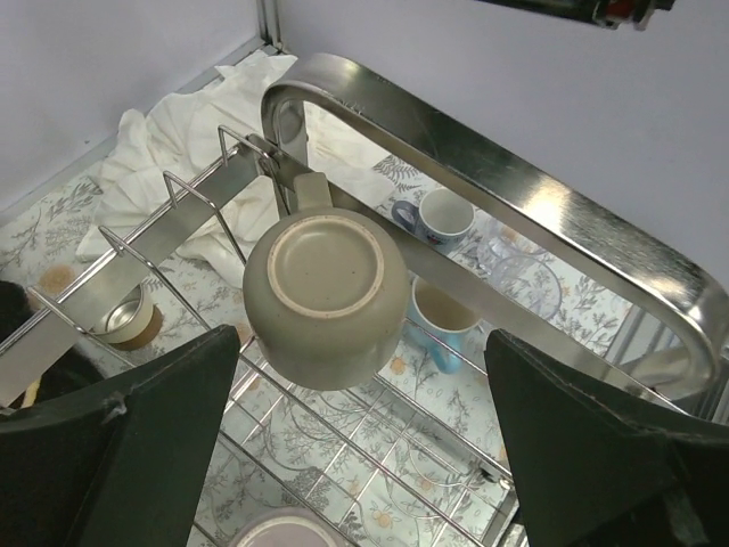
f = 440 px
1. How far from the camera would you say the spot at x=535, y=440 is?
around 10.3 cm
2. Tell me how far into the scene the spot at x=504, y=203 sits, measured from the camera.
around 13.7 cm
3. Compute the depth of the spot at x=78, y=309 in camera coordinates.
around 17.0 cm
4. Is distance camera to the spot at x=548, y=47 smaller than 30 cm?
no
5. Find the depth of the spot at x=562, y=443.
around 8.9 cm
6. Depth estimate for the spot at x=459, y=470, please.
around 49.3 cm
